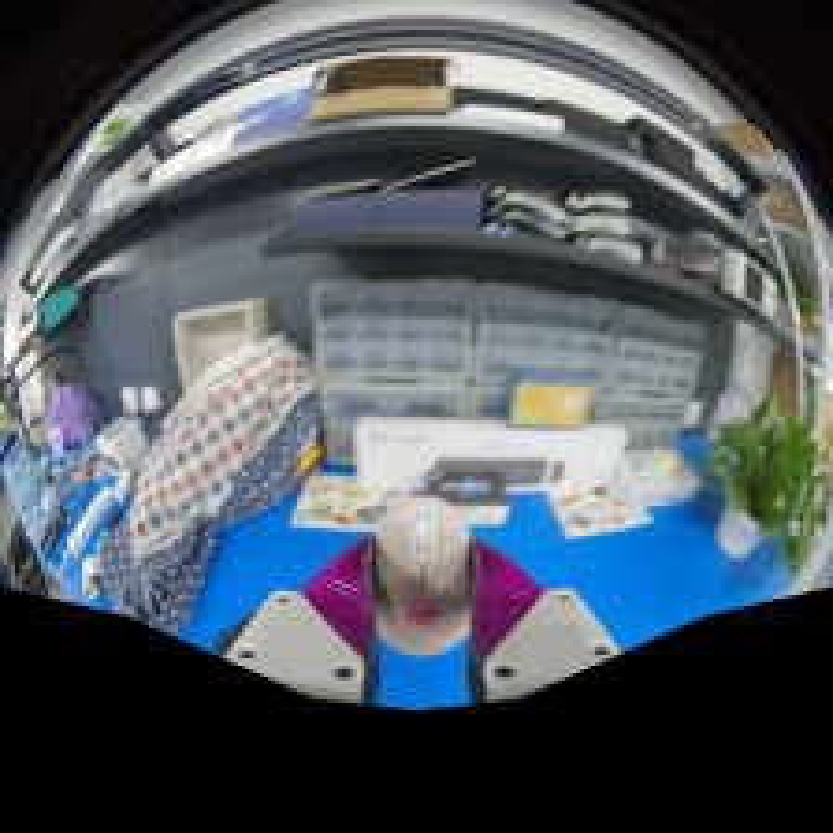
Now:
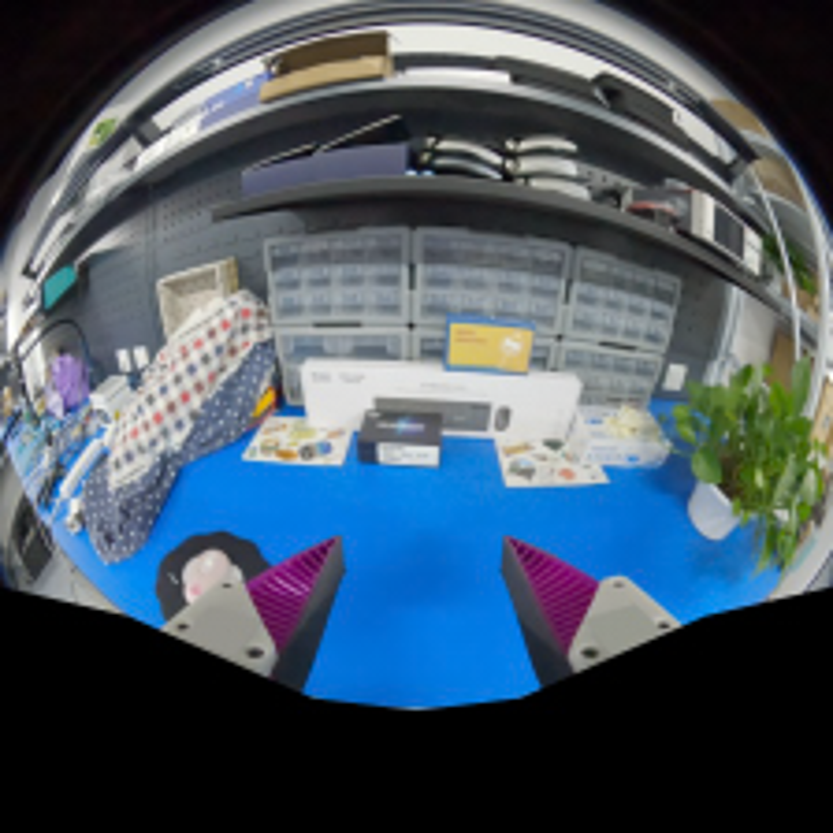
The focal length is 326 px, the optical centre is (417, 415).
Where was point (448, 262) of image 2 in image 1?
[511, 319]
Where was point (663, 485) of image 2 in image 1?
[696, 517]
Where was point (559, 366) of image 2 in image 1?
[605, 417]
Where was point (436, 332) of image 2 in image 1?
[496, 390]
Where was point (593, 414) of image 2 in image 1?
[634, 460]
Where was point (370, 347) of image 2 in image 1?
[427, 405]
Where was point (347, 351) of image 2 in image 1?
[402, 409]
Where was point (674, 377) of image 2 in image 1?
[692, 413]
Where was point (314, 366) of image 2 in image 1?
[371, 425]
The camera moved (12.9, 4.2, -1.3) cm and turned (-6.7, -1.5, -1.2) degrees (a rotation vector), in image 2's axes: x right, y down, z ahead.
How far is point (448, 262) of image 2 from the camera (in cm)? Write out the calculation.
Same point in image 1: (511, 319)
Lens distortion: too large to triangulate
Estimated depth ≈ 52.6 cm
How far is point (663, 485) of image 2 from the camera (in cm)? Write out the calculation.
Same point in image 1: (696, 517)
Lens distortion: too large to triangulate
Estimated depth ≈ 51.2 cm
